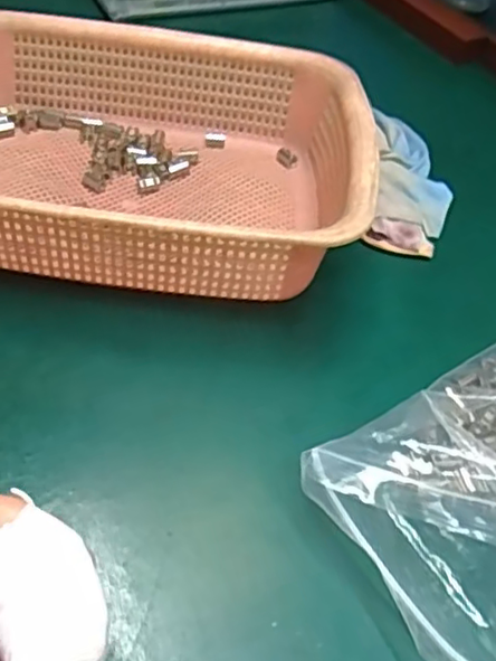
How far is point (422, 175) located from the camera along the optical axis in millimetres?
537

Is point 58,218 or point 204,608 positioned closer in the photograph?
point 204,608

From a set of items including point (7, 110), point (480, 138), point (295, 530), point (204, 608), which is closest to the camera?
point (204, 608)

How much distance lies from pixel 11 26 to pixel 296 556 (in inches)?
15.88

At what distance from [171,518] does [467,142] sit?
48.1cm

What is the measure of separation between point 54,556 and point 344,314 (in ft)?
0.877

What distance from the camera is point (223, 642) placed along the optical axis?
294 mm

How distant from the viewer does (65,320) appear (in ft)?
1.312

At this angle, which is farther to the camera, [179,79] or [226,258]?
[179,79]

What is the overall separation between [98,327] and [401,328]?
18.1cm

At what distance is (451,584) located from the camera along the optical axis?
325 mm

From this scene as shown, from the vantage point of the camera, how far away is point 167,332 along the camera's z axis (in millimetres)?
402

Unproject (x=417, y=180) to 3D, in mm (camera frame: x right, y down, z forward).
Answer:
(124, -110, 522)

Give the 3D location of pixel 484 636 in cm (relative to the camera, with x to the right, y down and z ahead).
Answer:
(10.1, 13.2, 31.3)

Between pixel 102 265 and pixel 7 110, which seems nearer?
pixel 102 265

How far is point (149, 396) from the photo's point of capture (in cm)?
37.1

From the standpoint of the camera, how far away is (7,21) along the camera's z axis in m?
0.482

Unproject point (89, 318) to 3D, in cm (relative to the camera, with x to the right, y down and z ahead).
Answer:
(-9.2, -0.7, 40.3)

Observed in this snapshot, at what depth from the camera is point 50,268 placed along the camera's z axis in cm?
39.7

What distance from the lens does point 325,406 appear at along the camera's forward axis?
1.262 ft

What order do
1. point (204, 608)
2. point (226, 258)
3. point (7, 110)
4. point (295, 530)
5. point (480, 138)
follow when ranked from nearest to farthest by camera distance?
point (204, 608) < point (295, 530) < point (226, 258) < point (7, 110) < point (480, 138)

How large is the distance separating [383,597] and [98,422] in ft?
0.520

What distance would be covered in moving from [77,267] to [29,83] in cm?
20.2
